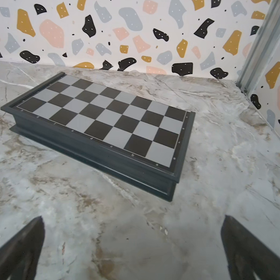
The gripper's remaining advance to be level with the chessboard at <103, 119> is 15.9 centimetres.
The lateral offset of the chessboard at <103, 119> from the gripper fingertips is 3.8 centimetres left.
